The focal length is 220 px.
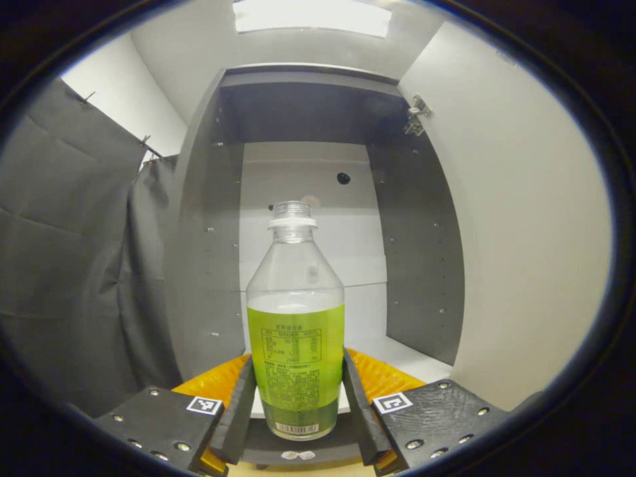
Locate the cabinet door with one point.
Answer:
(532, 232)

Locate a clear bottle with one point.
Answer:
(295, 331)

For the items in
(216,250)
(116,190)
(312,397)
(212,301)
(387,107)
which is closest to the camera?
(312,397)

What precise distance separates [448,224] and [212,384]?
1.190ft

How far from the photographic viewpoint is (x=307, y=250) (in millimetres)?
126

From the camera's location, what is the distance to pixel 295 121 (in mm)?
453

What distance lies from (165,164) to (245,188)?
0.78 meters

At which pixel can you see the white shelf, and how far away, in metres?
[399,354], 0.366 metres

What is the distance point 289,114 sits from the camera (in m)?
0.42

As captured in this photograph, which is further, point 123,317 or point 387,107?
point 123,317

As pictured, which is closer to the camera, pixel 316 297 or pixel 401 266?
pixel 316 297

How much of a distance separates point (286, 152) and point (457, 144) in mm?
465

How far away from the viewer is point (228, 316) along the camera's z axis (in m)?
0.33

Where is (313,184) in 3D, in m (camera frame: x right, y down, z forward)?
(-0.009, -0.166, 0.557)

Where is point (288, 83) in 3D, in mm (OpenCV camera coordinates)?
(-43, -331, 292)

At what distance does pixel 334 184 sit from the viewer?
0.57m

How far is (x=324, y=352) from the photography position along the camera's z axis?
105mm

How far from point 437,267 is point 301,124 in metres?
0.48

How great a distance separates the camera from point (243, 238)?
48.8cm

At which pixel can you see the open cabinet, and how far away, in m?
[201, 264], 0.233 m

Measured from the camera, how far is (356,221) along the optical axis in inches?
21.60
